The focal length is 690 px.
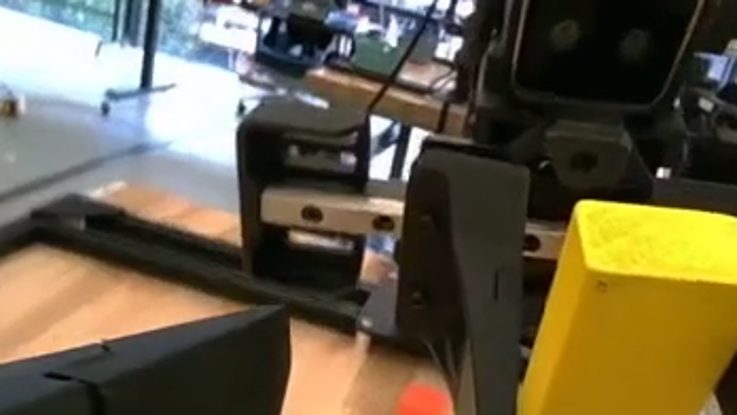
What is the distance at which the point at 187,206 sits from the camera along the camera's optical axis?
786 millimetres

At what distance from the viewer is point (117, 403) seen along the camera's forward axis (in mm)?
67

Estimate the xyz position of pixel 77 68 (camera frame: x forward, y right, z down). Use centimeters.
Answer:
(465.7, -188.3, -90.4)

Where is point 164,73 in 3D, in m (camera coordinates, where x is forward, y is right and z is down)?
(4.615, -1.317, -0.876)

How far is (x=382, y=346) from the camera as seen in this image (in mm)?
589

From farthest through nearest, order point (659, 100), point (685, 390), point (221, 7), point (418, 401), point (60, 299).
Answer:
point (221, 7) > point (60, 299) > point (418, 401) > point (659, 100) > point (685, 390)

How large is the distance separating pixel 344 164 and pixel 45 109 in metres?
3.979

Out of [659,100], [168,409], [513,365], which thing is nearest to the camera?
[168,409]

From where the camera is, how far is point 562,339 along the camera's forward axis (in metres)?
0.094

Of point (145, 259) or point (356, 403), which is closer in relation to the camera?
point (356, 403)

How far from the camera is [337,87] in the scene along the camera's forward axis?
1.922m

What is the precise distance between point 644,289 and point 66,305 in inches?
21.60

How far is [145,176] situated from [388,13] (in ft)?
6.038

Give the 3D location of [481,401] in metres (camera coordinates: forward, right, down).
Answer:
(0.128, 0.022, 0.037)

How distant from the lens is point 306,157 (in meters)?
0.188

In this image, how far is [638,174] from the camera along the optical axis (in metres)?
0.184

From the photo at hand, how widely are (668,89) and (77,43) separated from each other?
207.50 inches

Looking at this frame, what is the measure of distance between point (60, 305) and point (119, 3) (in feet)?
14.666

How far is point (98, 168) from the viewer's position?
314.1cm

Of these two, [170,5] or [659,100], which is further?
[170,5]

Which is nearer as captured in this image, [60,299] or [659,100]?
[659,100]

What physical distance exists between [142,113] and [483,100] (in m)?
4.182

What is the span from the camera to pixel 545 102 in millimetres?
185
